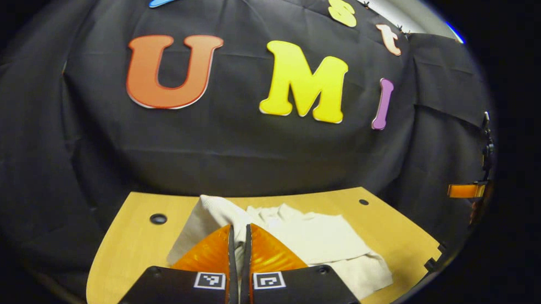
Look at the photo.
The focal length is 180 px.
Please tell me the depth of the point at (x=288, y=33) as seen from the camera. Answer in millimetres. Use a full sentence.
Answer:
In this image, the depth of the point at (x=288, y=33) is roughly 501 millimetres.
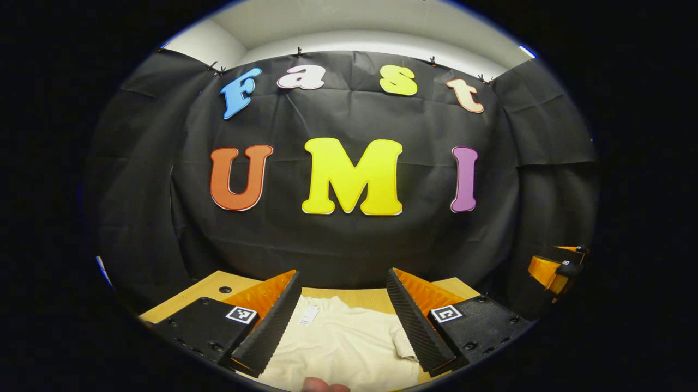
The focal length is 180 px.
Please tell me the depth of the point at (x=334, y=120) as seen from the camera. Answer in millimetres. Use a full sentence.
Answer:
In this image, the depth of the point at (x=334, y=120) is roughly 598 millimetres.
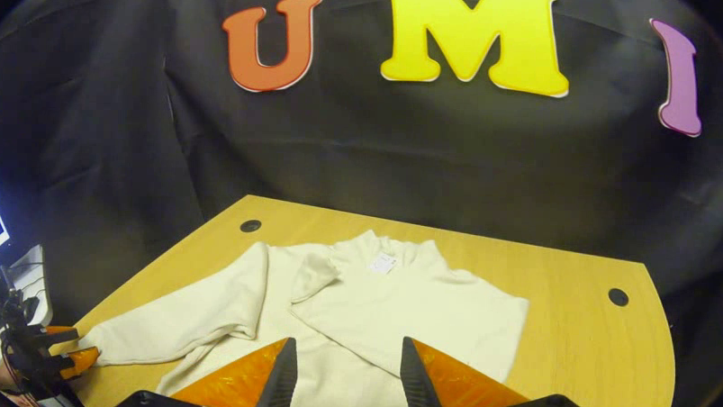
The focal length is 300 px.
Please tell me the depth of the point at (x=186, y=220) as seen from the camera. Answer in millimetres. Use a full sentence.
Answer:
In this image, the depth of the point at (x=186, y=220) is roughly 941 millimetres.
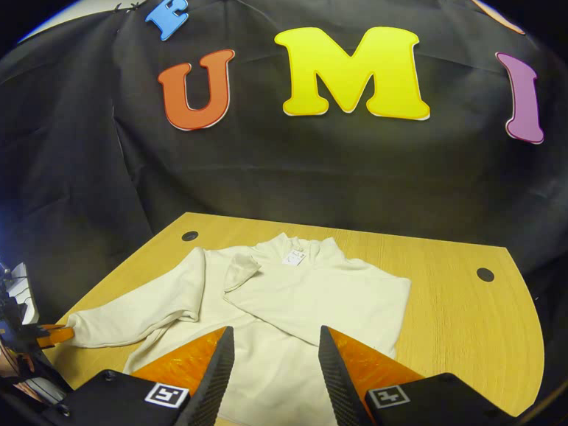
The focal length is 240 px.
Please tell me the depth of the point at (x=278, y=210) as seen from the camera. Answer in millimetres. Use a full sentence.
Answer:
In this image, the depth of the point at (x=278, y=210) is roughly 742 millimetres.
